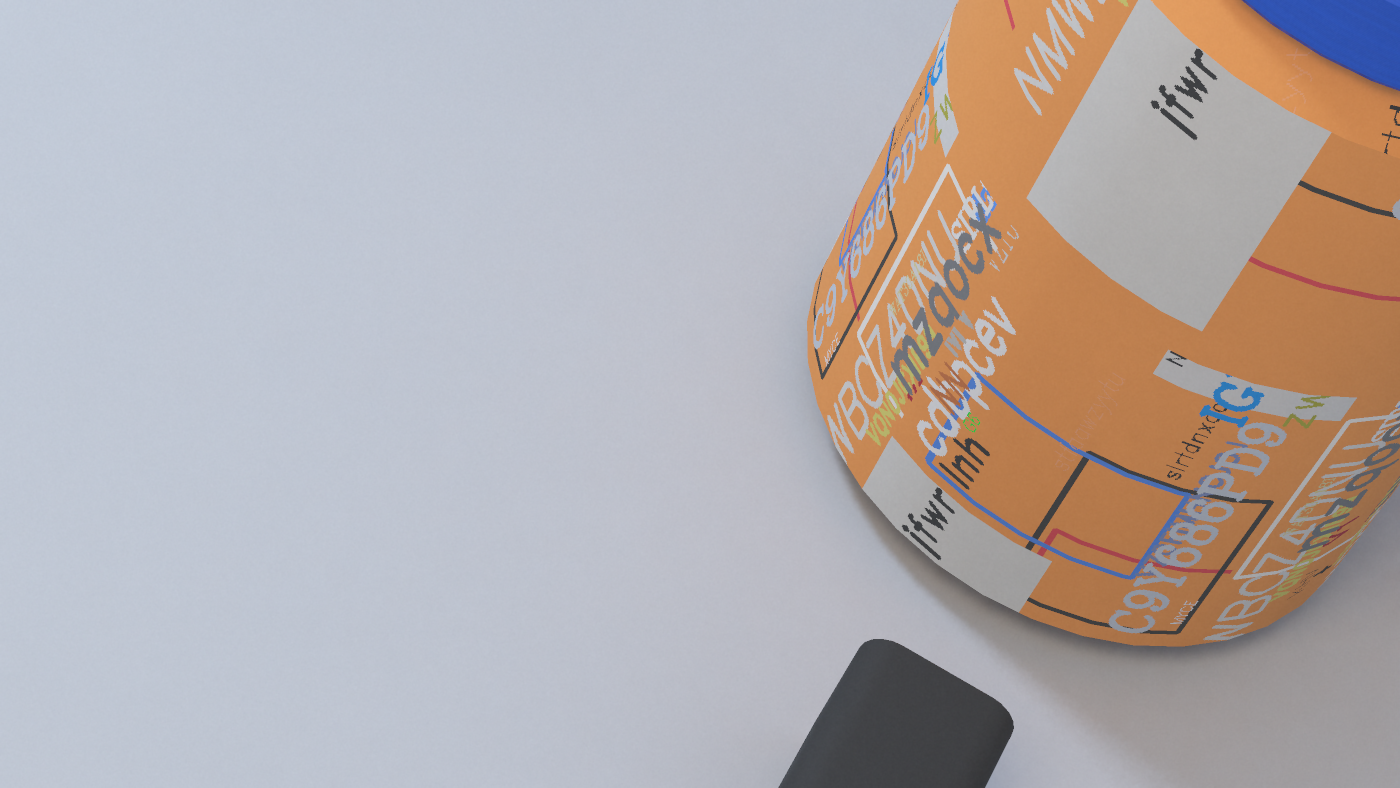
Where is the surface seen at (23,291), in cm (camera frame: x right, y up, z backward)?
(-9.2, 1.4, -47.9)

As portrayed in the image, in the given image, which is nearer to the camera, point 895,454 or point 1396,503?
point 895,454

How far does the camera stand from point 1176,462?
459 mm

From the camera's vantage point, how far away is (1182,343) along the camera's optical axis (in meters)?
0.44

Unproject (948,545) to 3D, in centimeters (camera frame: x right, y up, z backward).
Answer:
(3.4, -2.1, -48.6)

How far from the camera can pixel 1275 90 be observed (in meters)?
0.41

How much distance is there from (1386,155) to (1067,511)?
7.9cm

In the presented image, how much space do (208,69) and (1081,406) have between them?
142mm

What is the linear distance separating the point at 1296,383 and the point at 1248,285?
0.75 inches

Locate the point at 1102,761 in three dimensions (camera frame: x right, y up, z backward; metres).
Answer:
(0.055, -0.051, -0.485)

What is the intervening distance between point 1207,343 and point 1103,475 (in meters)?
0.03

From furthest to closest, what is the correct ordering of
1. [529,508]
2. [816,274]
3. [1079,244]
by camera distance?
[816,274] → [529,508] → [1079,244]

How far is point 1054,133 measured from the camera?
0.44 metres

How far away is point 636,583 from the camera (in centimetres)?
47.9

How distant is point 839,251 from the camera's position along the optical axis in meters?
0.50

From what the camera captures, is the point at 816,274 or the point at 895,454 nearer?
the point at 895,454

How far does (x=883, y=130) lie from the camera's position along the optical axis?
0.55m

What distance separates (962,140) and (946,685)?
70 mm

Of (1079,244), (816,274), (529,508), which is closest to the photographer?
(1079,244)

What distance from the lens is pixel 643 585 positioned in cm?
47.9

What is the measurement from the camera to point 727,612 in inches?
18.93

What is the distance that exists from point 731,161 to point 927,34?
4.9 centimetres

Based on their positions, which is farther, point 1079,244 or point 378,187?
point 378,187
